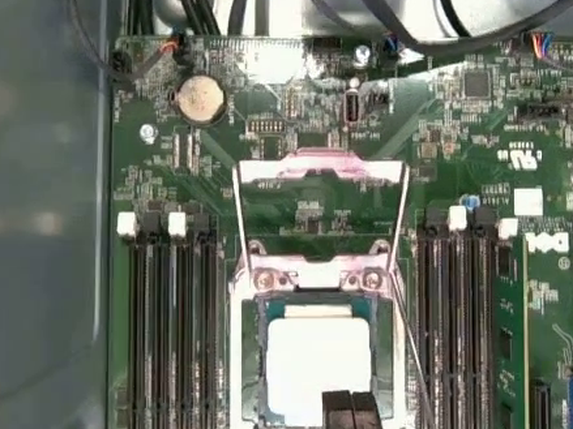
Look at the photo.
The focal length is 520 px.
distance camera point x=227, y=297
Approximately 22.7 cm.
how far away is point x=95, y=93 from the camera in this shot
Approximately 22.1 cm.
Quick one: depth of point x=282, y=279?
Approximately 22.4 cm.
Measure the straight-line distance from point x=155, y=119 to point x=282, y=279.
Approximately 9.0 cm.
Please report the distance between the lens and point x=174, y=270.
Approximately 22.5 cm.
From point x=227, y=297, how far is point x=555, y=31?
Approximately 19.8 cm.
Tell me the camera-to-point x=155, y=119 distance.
Approximately 23.1 cm.
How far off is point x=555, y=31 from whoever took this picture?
Approximately 23.7 cm.
